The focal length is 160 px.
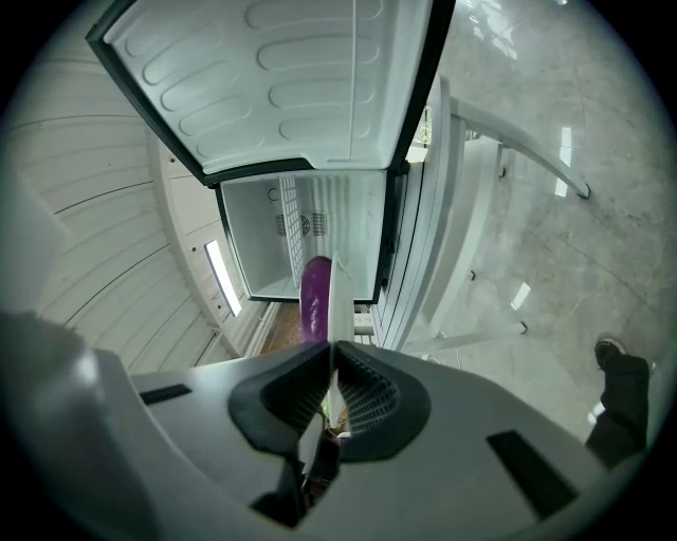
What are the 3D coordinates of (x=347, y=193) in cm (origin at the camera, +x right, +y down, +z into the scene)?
(3.2, -26.6, 54.4)

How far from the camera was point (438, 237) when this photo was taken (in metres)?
0.28

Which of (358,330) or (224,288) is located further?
(358,330)

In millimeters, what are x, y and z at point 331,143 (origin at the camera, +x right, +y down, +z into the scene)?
(-12, -211, 231)

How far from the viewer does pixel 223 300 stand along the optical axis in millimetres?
2338

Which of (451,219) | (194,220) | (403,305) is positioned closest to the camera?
(451,219)

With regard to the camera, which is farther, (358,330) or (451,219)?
(358,330)

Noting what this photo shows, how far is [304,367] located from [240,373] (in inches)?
1.32

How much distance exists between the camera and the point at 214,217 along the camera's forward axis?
207.8cm

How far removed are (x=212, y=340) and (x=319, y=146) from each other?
296.5cm

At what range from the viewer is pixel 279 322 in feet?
11.71

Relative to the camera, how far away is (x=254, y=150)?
23.9 centimetres

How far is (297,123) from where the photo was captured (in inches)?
7.90

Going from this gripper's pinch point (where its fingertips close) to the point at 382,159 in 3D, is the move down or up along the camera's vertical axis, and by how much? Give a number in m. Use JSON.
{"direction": "up", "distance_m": 0.232}

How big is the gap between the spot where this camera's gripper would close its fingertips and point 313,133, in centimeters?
30.2

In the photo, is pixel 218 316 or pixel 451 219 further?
pixel 218 316

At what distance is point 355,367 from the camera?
86mm

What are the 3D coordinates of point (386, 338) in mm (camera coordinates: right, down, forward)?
(164, 242, 508)

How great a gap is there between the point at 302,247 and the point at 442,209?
19.32 inches

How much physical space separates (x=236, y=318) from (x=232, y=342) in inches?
19.85

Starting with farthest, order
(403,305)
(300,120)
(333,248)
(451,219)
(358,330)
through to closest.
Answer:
1. (358,330)
2. (333,248)
3. (403,305)
4. (451,219)
5. (300,120)

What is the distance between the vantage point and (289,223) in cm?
45.3

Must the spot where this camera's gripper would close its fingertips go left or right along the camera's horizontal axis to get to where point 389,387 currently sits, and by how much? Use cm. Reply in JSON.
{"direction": "right", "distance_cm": 3.1}

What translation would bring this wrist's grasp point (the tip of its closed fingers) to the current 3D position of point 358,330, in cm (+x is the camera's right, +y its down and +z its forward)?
(37.5, 112.4, 277.9)

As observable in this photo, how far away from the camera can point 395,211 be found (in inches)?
16.15

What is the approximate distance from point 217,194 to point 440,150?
0.52 m

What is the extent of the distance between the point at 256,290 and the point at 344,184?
48.6 cm
